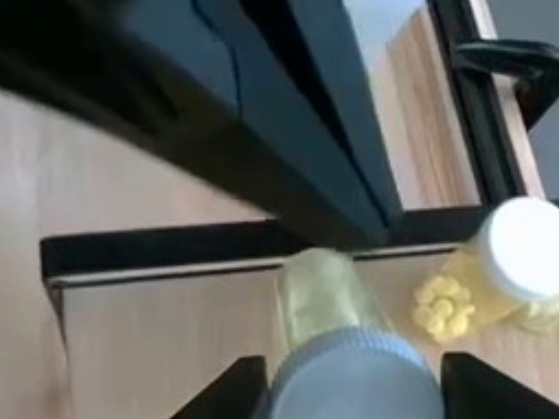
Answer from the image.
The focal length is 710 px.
What's the depth of the spot at (421, 211) in this frame? No need to be exact.
=> 21cm from the camera.
Between the spot at (73, 172) and the yellowish bottle at pixel (349, 404), which is at greater depth?
=> That's the spot at (73, 172).
How far is the spot at (237, 36) to the yellowish bottle at pixel (349, 404)? No need to be exact.
=> Best guess: 5cm.
Using depth, how far is the spot at (204, 55) from the spot at (73, 172)? No need to be exact.
=> Looks like 30cm.
In the actual world, the spot at (156, 314) is how far from the spot at (421, 211)? No need to be exact.
=> Estimated: 8cm.
What depth does the camera see the spot at (86, 380) at? No need to be exact.
=> It's roughly 20cm from the lens.
